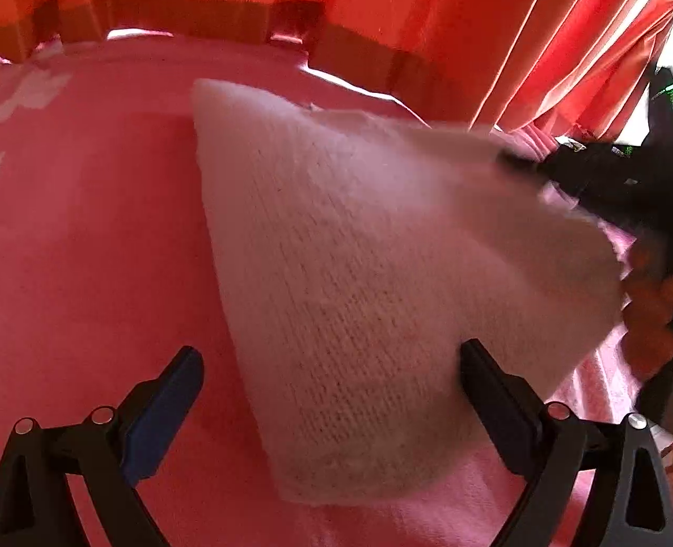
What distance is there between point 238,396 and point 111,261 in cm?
10.0

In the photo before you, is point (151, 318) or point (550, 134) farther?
point (550, 134)

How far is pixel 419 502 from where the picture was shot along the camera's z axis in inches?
5.44

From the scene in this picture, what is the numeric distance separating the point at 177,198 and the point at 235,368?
115 mm

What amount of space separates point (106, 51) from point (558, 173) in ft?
1.551

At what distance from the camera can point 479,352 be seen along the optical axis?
10.5cm

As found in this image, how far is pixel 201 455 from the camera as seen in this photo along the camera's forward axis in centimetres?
12.0

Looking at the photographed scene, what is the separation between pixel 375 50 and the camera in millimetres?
349

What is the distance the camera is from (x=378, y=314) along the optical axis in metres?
0.115

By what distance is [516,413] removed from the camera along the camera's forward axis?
0.073 meters

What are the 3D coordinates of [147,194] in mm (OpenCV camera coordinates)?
(-121, -49, 180)

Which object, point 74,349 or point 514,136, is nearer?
point 74,349

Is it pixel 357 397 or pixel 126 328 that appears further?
pixel 126 328

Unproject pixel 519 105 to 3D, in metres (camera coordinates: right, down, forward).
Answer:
(0.356, -0.317, 0.496)

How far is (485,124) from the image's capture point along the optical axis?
0.434 m

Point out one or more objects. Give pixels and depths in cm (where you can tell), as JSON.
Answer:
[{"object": "pink bed cover", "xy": [64, 252], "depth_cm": 13.7}, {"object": "white knit cloth", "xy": [381, 279]}]

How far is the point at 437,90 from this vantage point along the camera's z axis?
368mm
